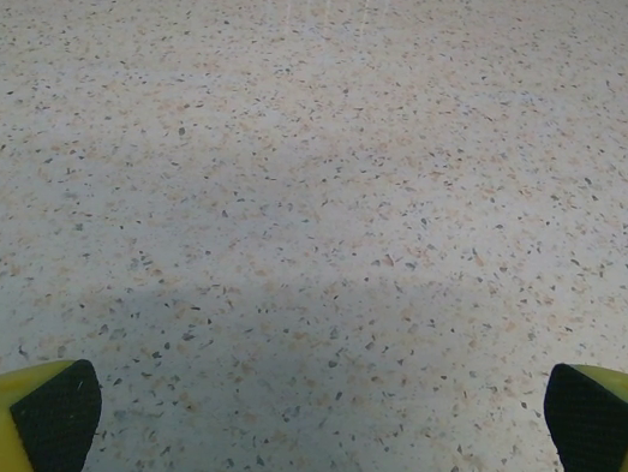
- Give the range difference of point <460, 120> relative to point <145, 312>.
[A] 0.042 m [B] 0.085 m [C] 0.169 m
- B
- Nearer to camera: point <587, 105>, or point <546, 447>?
[A] point <587, 105> [B] point <546, 447>
- B
- What's the camera depth reading for point <465, 454>?
[A] 0.158 m [B] 0.314 m
- A
- Q: distance between point <546, 447> and point <587, 105>?
[A] 0.046 m [B] 0.076 m [C] 0.128 m [D] 0.214 m
- D
- If I'm looking through this camera, how far away is point <169, 470>?
[A] 0.146 m [B] 0.400 m [C] 0.242 m [D] 0.661 m
- A
- what depth is point <239, 368> at
[A] 0.309 m [B] 0.167 m [C] 0.090 m
- B
